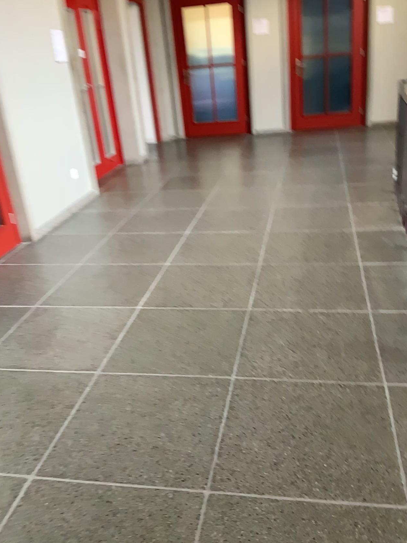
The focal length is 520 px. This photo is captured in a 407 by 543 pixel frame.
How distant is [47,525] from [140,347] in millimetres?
1104

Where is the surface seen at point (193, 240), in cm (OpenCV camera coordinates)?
(-8, -25, 422)

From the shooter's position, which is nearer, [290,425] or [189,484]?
[189,484]

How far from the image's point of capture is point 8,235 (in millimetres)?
4412

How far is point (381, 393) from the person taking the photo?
7.46ft

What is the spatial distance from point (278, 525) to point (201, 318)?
1446 mm

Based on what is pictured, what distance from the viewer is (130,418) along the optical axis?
229 cm

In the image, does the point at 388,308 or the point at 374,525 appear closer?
the point at 374,525

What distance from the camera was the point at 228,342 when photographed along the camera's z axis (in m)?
2.77

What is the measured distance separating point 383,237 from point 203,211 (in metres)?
1.71

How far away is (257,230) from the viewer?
14.1 feet

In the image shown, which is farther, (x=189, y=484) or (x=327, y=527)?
(x=189, y=484)

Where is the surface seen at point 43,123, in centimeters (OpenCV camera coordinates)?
(-147, -136, 479)

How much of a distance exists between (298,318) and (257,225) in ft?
5.31

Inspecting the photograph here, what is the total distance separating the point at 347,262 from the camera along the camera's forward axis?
356cm

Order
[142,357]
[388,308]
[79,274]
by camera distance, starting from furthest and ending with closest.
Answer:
[79,274] > [388,308] > [142,357]

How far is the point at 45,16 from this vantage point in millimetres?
4773

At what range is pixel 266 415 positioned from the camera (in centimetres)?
222

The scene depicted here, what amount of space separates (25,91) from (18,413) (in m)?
3.16

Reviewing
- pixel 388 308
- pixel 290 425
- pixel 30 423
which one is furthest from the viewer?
pixel 388 308

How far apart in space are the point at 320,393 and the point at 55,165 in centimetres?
366

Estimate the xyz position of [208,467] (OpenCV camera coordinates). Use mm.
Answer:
(19, 739, 1990)

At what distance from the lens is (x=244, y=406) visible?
90.2 inches
